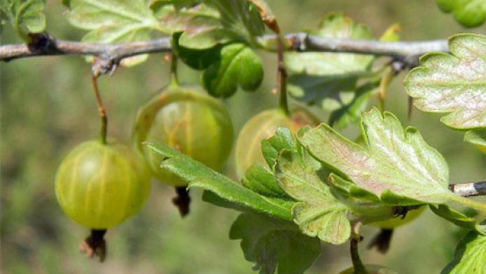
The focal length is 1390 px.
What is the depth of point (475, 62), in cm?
16.9
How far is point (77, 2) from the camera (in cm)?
21.4
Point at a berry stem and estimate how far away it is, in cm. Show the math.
Location: (99, 108)
Opposite edges: (93, 69), (105, 144)
Size in the image = sqrt((105 - 93)^2 + (144 - 69)^2) = 76 px
Physical size ≈ 1.2 cm
Distance = focal length * physical size / size in the image = 1390 * 1.2 / 76 = 21.9 cm
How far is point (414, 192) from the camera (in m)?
0.164
